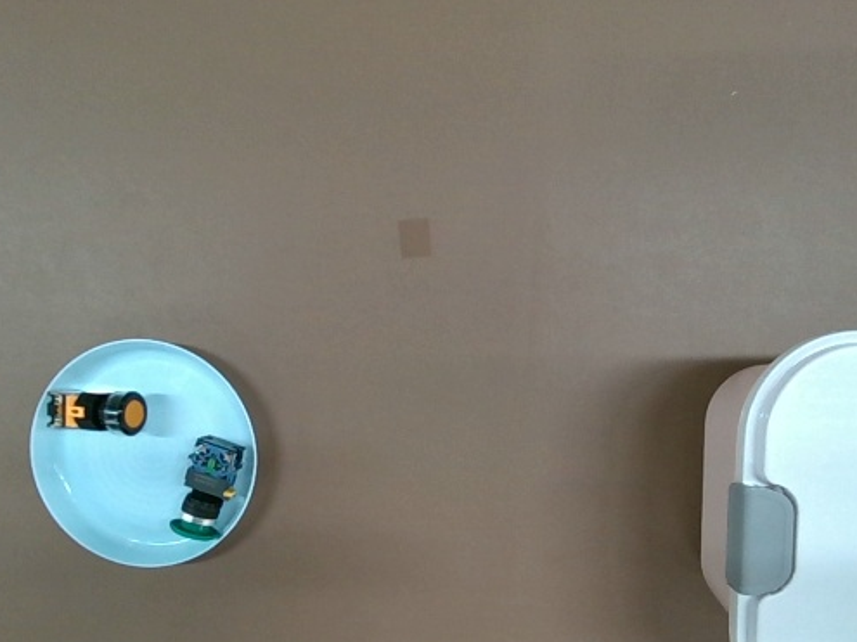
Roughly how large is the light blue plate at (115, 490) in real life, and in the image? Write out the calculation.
Actual size: about 18.5 cm
Edges: (142, 340), (142, 566)
Apparent size = 566 - 340 = 226 px
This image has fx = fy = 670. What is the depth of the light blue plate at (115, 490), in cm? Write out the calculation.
Distance from the camera = focal length * actual size / apparent size = 670 * 18.5 / 226 = 54.8 cm
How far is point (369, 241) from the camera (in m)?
0.529
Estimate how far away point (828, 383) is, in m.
0.374
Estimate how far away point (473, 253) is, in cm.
52.6
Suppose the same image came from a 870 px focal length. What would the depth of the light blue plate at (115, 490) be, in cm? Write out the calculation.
Distance from the camera = focal length * actual size / apparent size = 870 * 18.5 / 226 = 71.2 cm
